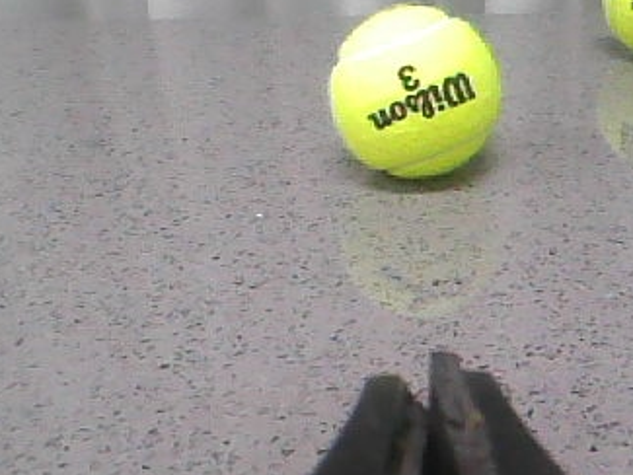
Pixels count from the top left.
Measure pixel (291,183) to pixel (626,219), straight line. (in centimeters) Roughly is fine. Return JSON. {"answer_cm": 13}
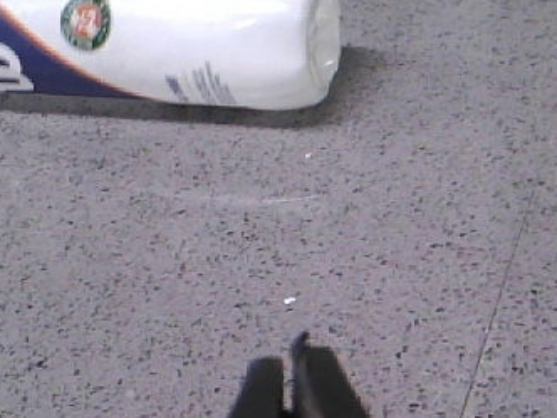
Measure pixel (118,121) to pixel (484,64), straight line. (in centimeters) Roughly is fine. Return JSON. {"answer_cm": 20}
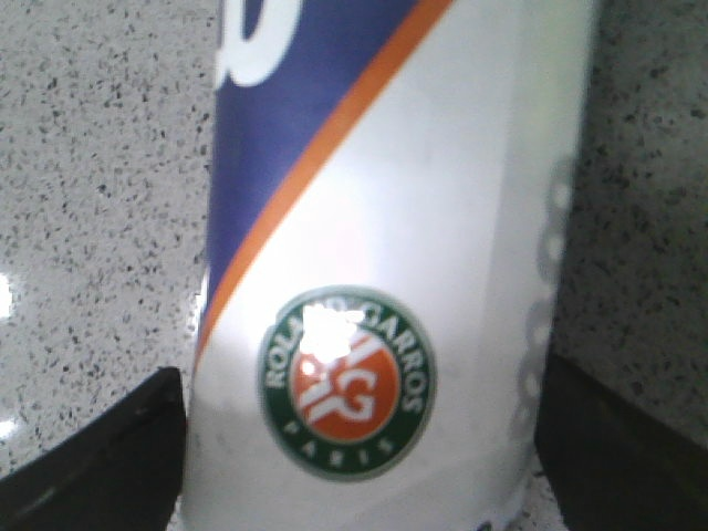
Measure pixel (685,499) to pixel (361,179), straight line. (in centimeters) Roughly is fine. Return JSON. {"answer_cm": 6}
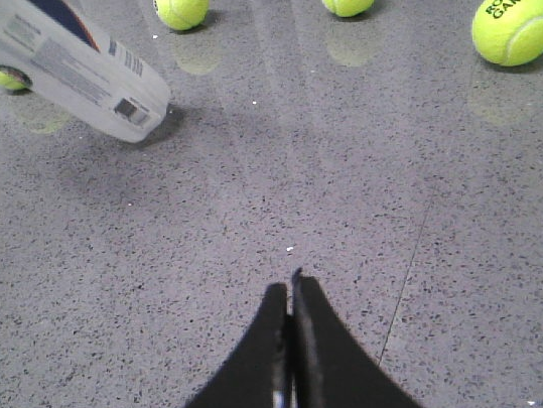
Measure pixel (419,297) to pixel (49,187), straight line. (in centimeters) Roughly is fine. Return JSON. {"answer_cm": 32}
